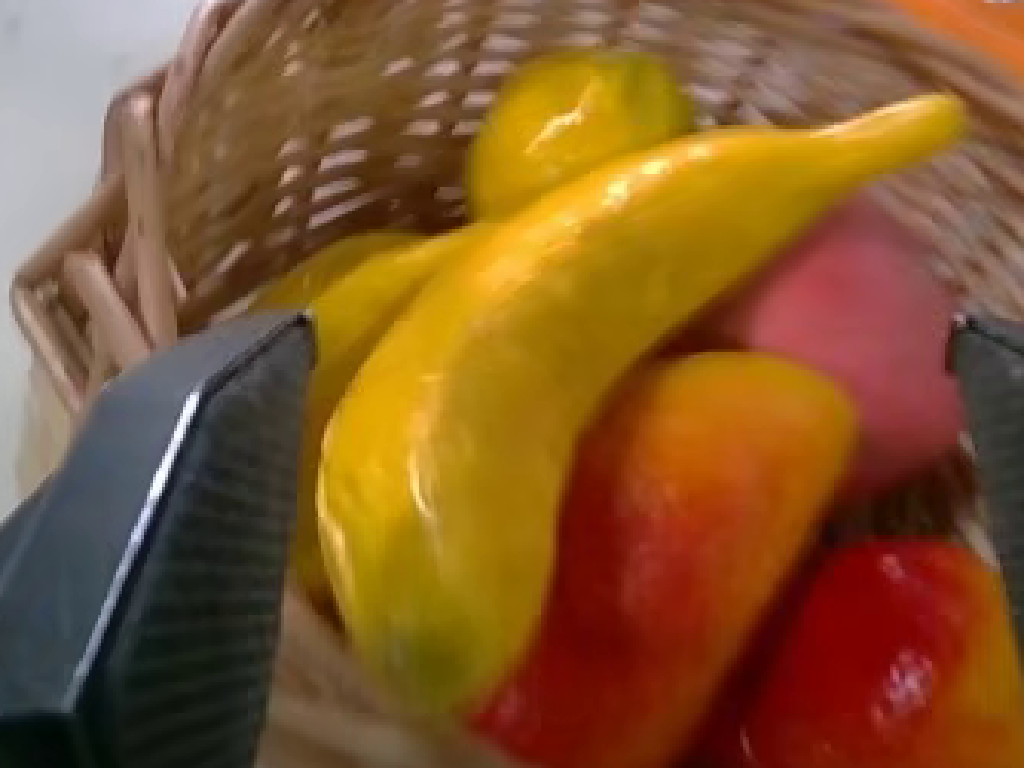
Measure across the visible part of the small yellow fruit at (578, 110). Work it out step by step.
Actual size ≈ 4.7 cm
Endpoints: (466, 162), (669, 70)
Size in the image = √((669 − 466)² + (162 − 70)²) = 223 px
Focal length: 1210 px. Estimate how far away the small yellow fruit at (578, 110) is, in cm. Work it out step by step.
Distance = focal length × actual size ÷ size in the image = 1210 × 4.7 ÷ 223 = 25.5 cm
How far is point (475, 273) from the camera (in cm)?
18.4
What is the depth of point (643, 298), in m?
0.192
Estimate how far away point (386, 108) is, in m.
0.249
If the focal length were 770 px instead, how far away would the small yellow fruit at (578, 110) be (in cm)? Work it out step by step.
Distance = focal length × actual size ÷ size in the image = 770 × 4.7 ÷ 223 = 16.2 cm
